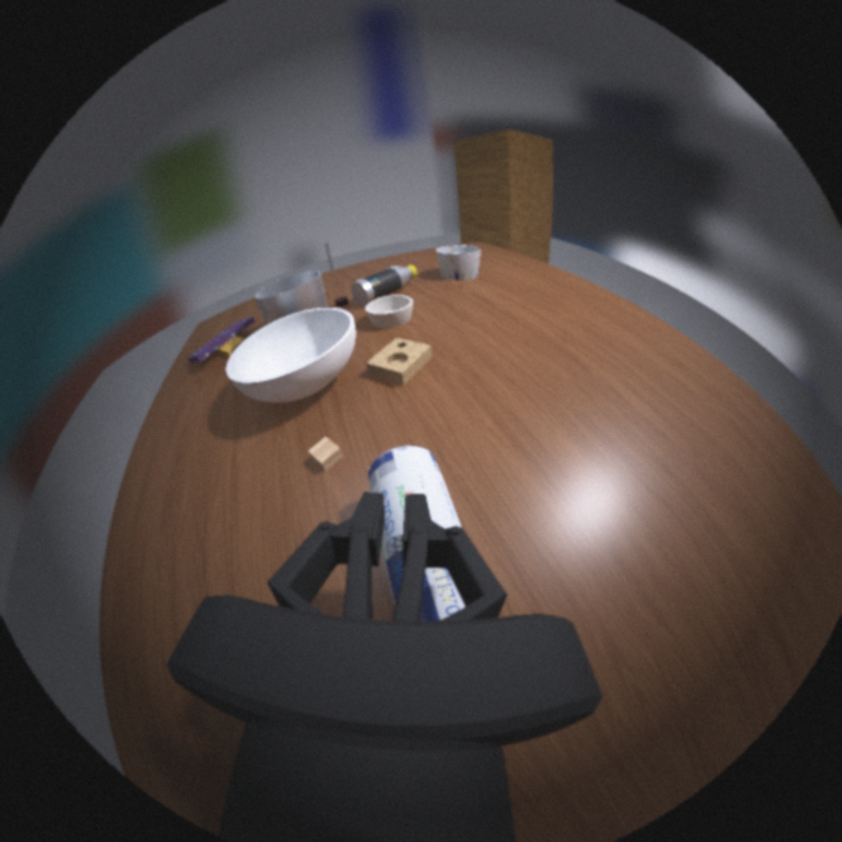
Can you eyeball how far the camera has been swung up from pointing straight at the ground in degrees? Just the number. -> 45
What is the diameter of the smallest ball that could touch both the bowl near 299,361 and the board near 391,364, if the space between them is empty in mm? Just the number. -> 21
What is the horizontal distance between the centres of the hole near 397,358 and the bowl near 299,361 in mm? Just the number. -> 132
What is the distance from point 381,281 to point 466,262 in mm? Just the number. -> 194
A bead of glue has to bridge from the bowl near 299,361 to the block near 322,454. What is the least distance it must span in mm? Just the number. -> 62
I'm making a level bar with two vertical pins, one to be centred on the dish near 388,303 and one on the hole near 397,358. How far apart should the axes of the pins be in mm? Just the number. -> 155
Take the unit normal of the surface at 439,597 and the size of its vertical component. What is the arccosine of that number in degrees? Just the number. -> 1
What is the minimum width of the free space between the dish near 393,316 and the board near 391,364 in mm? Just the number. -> 64
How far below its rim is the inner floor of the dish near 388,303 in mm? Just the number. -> 26
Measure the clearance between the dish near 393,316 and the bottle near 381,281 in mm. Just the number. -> 41
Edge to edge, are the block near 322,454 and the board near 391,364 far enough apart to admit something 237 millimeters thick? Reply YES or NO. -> NO
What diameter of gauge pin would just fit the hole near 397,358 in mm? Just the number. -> 27
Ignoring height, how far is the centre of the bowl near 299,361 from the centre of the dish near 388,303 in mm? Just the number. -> 186
